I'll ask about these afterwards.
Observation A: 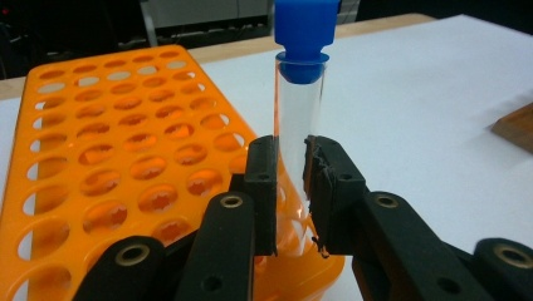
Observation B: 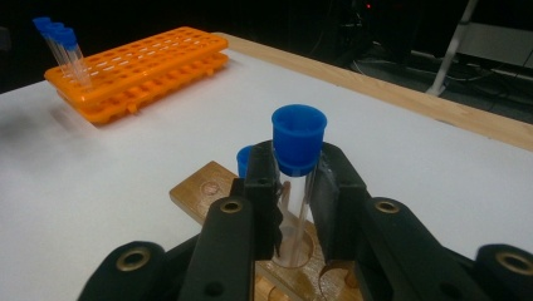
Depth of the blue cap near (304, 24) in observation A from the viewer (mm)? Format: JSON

{"result_mm": 57}

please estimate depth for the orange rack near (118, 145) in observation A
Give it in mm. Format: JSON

{"result_mm": 154}

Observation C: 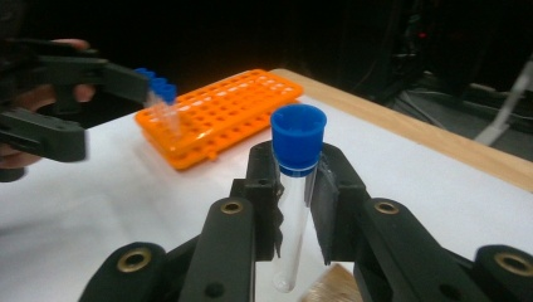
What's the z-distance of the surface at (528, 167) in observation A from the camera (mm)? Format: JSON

{"result_mm": 223}

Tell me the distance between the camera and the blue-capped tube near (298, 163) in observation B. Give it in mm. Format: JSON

{"result_mm": 80}

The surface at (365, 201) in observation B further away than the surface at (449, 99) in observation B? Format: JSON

{"result": false}

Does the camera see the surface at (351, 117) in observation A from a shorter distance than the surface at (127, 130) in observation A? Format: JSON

{"result": false}

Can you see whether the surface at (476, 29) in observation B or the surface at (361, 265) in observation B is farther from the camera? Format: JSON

{"result": "surface at (476, 29) in observation B"}

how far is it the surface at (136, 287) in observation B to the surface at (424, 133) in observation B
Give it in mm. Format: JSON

{"result_mm": 350}

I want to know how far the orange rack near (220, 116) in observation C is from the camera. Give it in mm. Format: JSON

{"result_mm": 385}

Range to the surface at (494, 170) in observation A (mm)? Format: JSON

{"result_mm": 220}

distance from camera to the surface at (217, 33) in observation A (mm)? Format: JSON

{"result_mm": 2063}

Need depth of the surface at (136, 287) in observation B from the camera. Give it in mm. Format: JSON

{"result_mm": 49}

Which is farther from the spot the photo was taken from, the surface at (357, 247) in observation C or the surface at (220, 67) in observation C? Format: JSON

{"result": "surface at (220, 67) in observation C"}

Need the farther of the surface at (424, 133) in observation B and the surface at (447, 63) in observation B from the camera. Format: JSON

{"result": "surface at (447, 63) in observation B"}

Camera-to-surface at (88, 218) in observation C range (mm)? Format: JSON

{"result_mm": 312}

